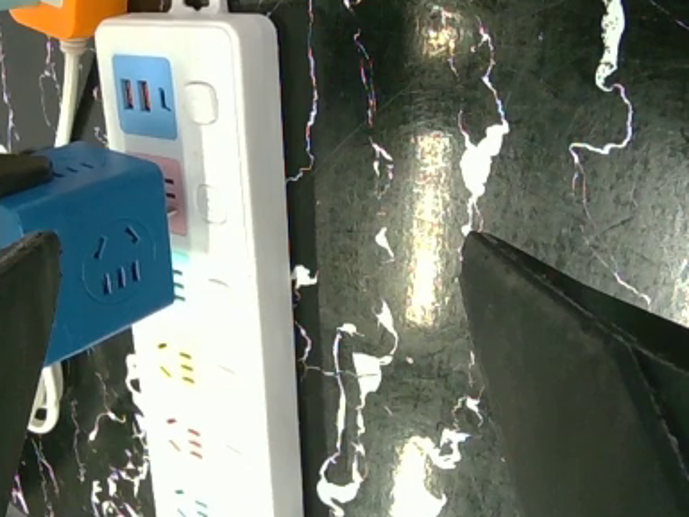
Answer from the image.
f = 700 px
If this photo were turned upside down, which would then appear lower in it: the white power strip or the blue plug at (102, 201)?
the white power strip
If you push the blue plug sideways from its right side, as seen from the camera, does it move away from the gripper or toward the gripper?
away from the gripper
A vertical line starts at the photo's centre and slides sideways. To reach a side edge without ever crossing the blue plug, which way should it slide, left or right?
right
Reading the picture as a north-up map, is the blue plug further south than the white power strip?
yes
